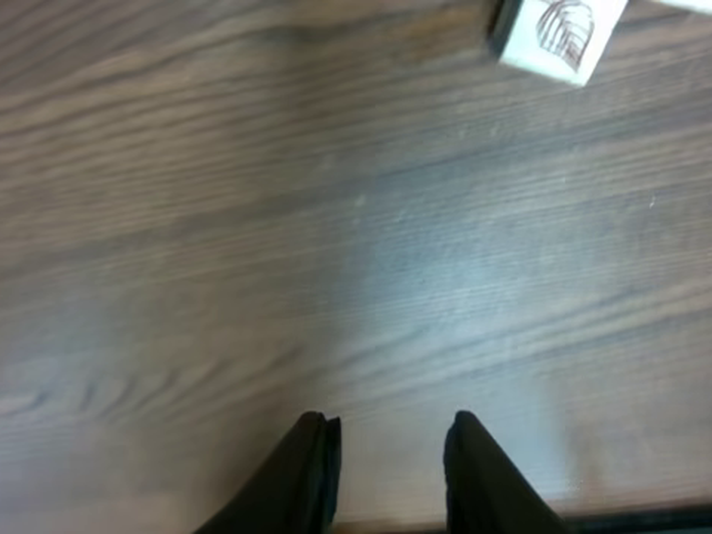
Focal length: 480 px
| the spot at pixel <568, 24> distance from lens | 0.145m |
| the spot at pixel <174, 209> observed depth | 0.232m |
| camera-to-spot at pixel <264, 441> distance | 0.328m |
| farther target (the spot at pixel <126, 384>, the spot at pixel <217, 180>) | The spot at pixel <126, 384> |
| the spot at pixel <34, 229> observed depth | 0.246m |
